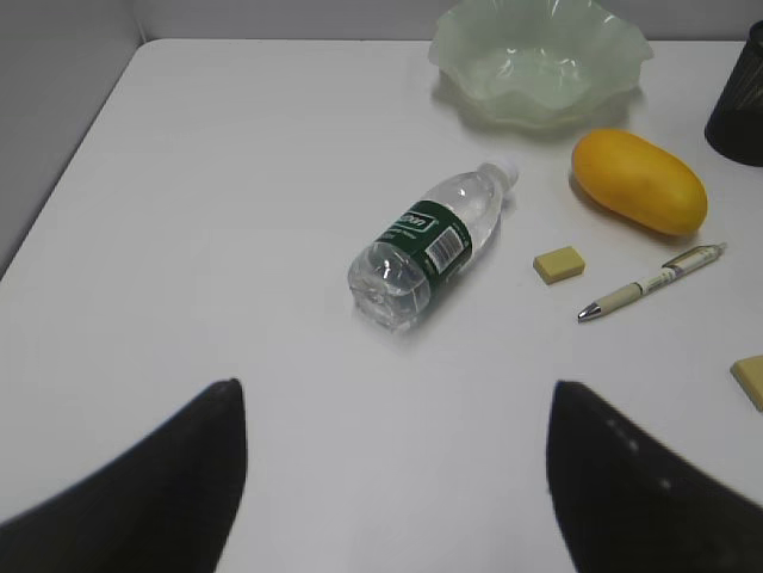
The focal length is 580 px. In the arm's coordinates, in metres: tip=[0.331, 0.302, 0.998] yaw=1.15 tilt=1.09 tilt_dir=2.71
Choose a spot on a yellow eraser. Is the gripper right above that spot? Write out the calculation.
Yellow eraser: at (563, 263)
Where the gripper would land: below the picture
Offset right in the picture ≈ 0.139 m
Offset up in the picture ≈ 0.241 m
Picture right, in the arm's axes = (cos(yaw), sin(yaw)) = (cos(1.15), sin(1.15)) = (0.408, 0.913)
Picture up, in the arm's axes = (-sin(yaw), cos(yaw)) = (-0.913, 0.408)
Move = offset right * picture right + offset up * picture up = 0.139 * (0.408, 0.913) + 0.241 * (-0.913, 0.408) = (-0.163, 0.225) m
Target = tip + move = (0.331, 0.302) + (-0.163, 0.225) = (0.168, 0.527) m
Length of the move = sqrt((-0.163)^2 + 0.225^2) = 0.278 m
Lined up (within 0.02 m)? 0.278 >= 0.02, so no
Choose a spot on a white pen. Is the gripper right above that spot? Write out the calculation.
White pen: at (698, 257)
Where the gripper would land: below the picture
Offset right in the picture ≈ 0.243 m
Offset up in the picture ≈ 0.249 m
Picture right, in the arm's axes = (cos(yaw), sin(yaw)) = (cos(1.15), sin(1.15)) = (0.408, 0.913)
Picture up, in the arm's axes = (-sin(yaw), cos(yaw)) = (-0.913, 0.408)
Move = offset right * picture right + offset up * picture up = 0.243 * (0.408, 0.913) + 0.249 * (-0.913, 0.408) = (-0.128, 0.323) m
Target = tip + move = (0.331, 0.302) + (-0.128, 0.323) = (0.203, 0.625) m
Length of the move = sqrt((-0.128)^2 + 0.323^2) = 0.347 m
Lined up (within 0.02 m)? 0.347 >= 0.02, so no
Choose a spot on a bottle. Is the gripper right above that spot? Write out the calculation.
Bottle: at (441, 233)
Where the gripper would land: below the picture
Offset right in the picture ≈ 0.042 m
Offset up in the picture ≈ 0.229 m
Picture right, in the arm's axes = (cos(yaw), sin(yaw)) = (cos(1.15), sin(1.15)) = (0.408, 0.913)
Picture up, in the arm's axes = (-sin(yaw), cos(yaw)) = (-0.913, 0.408)
Move = offset right * picture right + offset up * picture up = 0.042 * (0.408, 0.913) + 0.229 * (-0.913, 0.408) = (-0.192, 0.132) m
Target = tip + move = (0.331, 0.302) + (-0.192, 0.132) = (0.139, 0.434) m
Length of the move = sqrt((-0.192)^2 + 0.132^2) = 0.233 m
Lined up (within 0.02 m)? 0.233 >= 0.02, so no
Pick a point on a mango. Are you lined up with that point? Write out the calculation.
Mango: at (626, 173)
Where the gripper would land: below the picture
Offset right in the picture ≈ 0.191 m
Offset up in the picture ≈ 0.302 m
Picture right, in the arm's axes = (cos(yaw), sin(yaw)) = (cos(1.15), sin(1.15)) = (0.408, 0.913)
Picture up, in the arm's axes = (-sin(yaw), cos(yaw)) = (-0.913, 0.408)
Move = offset right * picture right + offset up * picture up = 0.191 * (0.408, 0.913) + 0.302 * (-0.913, 0.408) = (-0.198, 0.298) m
Target = tip + move = (0.331, 0.302) + (-0.198, 0.298) = (0.133, 0.600) m
Length of the move = sqrt((-0.198)^2 + 0.298^2) = 0.358 m
Lined up (within 0.02 m)? 0.358 >= 0.02, so no
